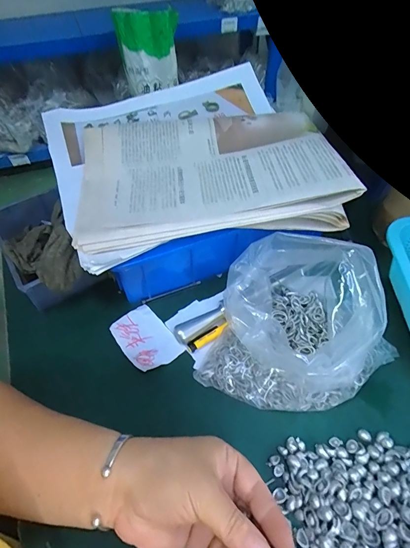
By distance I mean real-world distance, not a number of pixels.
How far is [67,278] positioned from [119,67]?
1408 mm

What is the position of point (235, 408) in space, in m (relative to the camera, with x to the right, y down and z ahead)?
(0.030, 0.128, 0.322)

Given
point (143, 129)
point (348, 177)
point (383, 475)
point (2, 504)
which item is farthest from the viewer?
point (143, 129)

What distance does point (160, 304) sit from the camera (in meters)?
0.393

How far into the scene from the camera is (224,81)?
0.454 metres

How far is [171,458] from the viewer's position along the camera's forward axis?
223 millimetres

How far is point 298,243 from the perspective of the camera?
0.339 m

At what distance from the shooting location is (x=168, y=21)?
1148 millimetres

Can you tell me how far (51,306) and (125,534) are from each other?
246 mm

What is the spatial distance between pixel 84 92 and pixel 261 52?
934 millimetres

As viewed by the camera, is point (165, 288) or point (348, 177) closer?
point (348, 177)

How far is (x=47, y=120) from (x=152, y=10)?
3.188 feet

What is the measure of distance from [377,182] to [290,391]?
323 millimetres

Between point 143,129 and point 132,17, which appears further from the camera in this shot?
point 132,17

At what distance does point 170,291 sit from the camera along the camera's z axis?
0.400m

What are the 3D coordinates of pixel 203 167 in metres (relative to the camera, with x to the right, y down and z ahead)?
(-0.002, -0.119, 0.376)

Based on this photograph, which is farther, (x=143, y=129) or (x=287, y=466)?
(x=143, y=129)

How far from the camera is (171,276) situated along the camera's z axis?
15.64 inches

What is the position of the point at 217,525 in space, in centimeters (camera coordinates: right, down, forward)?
(0.7, 15.3, 20.5)

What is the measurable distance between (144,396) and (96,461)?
113 mm

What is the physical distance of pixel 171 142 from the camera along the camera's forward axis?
1.330 ft

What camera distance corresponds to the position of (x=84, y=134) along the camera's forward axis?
1.357 ft

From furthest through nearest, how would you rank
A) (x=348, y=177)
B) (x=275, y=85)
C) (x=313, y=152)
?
(x=275, y=85) > (x=313, y=152) > (x=348, y=177)
